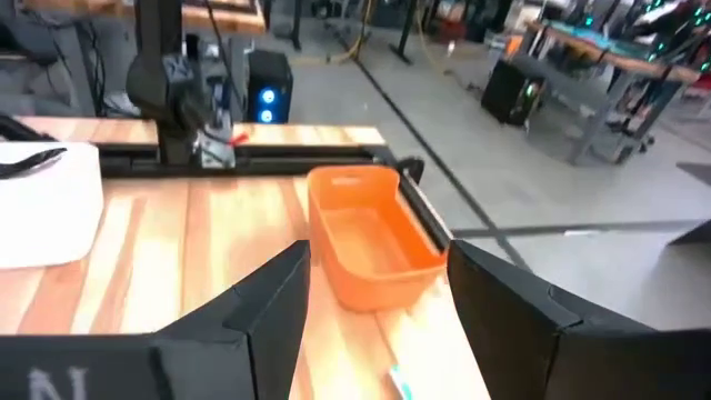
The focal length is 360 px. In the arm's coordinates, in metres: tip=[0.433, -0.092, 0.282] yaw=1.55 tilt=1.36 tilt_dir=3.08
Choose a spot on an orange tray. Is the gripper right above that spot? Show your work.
Orange tray: pixel (373, 251)
Where the gripper would land: below the picture
Gap right in the picture ≈ 0.066 m
Gap up in the picture ≈ 0.307 m
Picture right, in the arm's axes = (cos(yaw), sin(yaw)) = (cos(1.55), sin(1.55)) = (0.021, 1.000)
Picture up, in the arm's axes = (-sin(yaw), cos(yaw)) = (-1.000, 0.021)
Move = gap right × picture right + gap up × picture up = 0.066 × (0.021, 1.000) + 0.307 × (-1.000, 0.021) = (-0.306, 0.072) m
New position = tip + move = (0.433, -0.092) + (-0.306, 0.072) = (0.127, -0.020) m
Length of the move = √((-0.306)² + 0.072²) = 0.314 m
Lined up (within 0.02 m)? 0.314 ≥ 0.02, so no
